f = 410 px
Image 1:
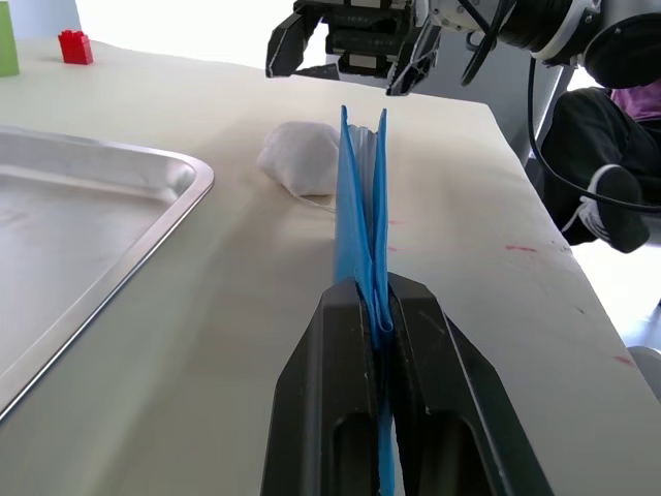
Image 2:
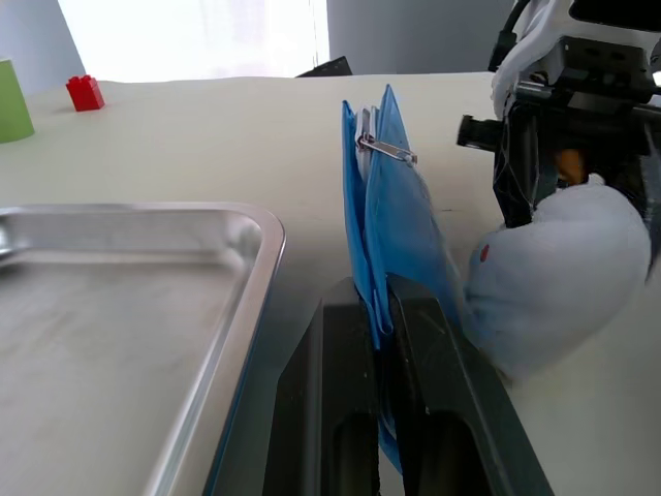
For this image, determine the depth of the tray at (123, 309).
It's about 21.0cm away.
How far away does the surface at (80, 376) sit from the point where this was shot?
Roughly 17.4cm from the viewpoint.
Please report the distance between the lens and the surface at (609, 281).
I'd say 10.7cm.
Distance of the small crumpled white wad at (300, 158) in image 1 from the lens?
Roughly 28.9cm.
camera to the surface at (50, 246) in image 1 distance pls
I'd say 22.5cm.
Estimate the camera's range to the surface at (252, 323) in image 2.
It's 15.9cm away.
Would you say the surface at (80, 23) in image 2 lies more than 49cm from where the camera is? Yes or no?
Yes.
